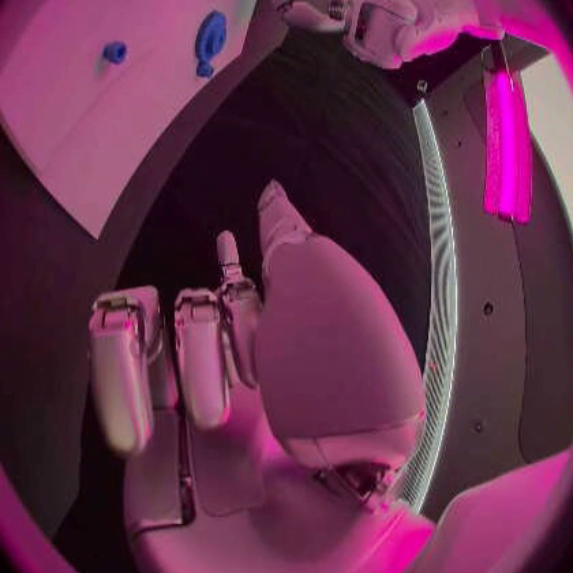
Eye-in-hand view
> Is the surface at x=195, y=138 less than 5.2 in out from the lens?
no
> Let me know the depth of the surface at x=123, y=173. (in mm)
around 152 mm
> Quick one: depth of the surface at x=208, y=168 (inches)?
around 12.2 in
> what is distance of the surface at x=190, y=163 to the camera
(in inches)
around 11.6 in
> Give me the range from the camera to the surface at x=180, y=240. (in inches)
around 11.3 in
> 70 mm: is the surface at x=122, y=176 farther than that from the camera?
yes
